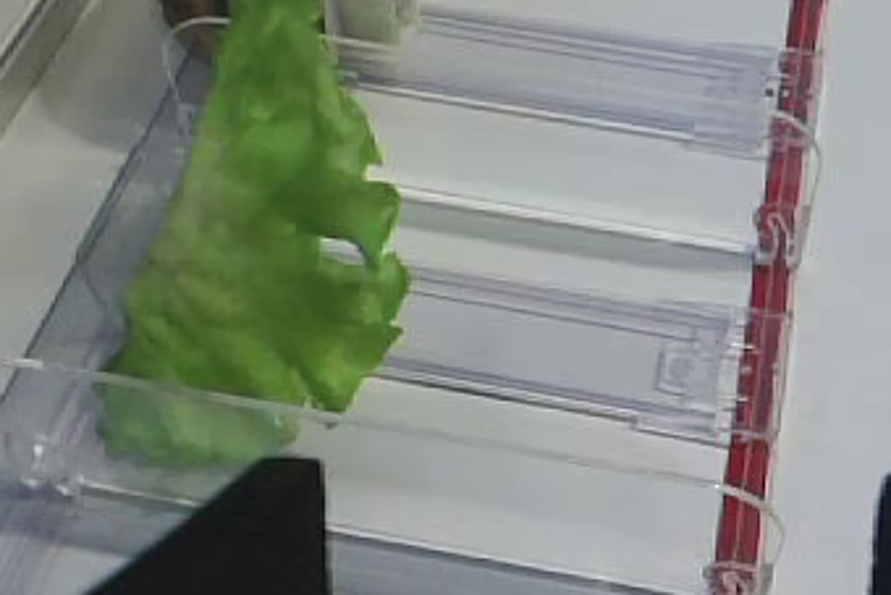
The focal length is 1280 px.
How far are the gripper fingertips from the red strip? Round it.

9 inches.

